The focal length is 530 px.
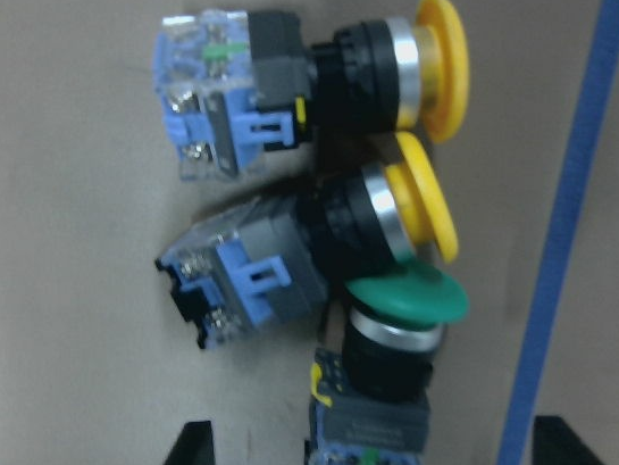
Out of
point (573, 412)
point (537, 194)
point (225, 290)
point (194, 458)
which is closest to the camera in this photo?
point (194, 458)

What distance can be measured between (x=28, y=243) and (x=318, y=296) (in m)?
0.104

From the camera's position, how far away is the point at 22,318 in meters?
0.192

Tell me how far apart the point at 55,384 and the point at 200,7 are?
14.5cm

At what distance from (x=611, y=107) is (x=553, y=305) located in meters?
0.071

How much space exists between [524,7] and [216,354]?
0.157m

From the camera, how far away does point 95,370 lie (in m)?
0.197

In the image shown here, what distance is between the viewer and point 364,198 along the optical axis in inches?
5.76

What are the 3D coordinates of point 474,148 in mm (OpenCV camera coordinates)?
(55, -28, 174)

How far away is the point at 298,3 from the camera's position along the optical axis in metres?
0.166

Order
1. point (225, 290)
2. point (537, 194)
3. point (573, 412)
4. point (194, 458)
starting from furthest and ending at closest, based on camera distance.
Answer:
point (573, 412)
point (537, 194)
point (225, 290)
point (194, 458)

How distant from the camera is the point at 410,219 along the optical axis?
0.147 m

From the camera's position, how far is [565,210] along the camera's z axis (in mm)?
179

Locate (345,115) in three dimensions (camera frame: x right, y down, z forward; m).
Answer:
(0.010, -0.033, 0.150)

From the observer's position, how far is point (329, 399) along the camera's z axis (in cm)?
16.7

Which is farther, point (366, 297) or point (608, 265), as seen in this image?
point (608, 265)

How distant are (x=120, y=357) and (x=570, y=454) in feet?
0.493

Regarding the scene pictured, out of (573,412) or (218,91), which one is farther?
(573,412)

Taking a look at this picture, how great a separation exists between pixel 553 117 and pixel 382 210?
7.4cm

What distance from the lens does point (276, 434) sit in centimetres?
20.1

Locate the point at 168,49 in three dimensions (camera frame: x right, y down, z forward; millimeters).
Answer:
(-39, -51, 147)

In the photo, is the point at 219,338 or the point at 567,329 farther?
the point at 567,329

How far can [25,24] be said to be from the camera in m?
0.168
